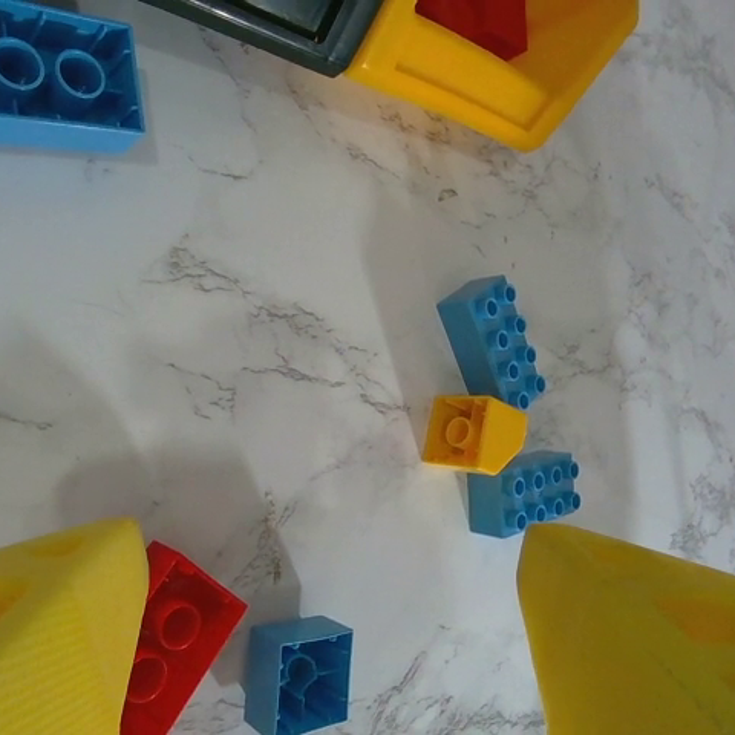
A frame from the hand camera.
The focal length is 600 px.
Starting at the blue eight-stud brick at [490, 340] in the picture, which direction, right or left, leads horizontally to the small blue brick at [299, 674]?
Answer:
left
From the camera's view, would pushing the yellow brick at [469, 432] on its right side make it slide toward the small red studded brick at [179, 643]?
Answer:
yes
If you had to point to where the blue eight-stud brick at [490, 340] is, would you point right or left of centre?
Answer:
right
Counting everything to the gripper's right as seen by the camera, is the yellow brick at [469, 432] one of the things counted?
Answer:
yes
Laying a cloth over one half of the frame, left or right, which half leaves the small red studded brick at [179, 643] uncovered?
Answer:
right
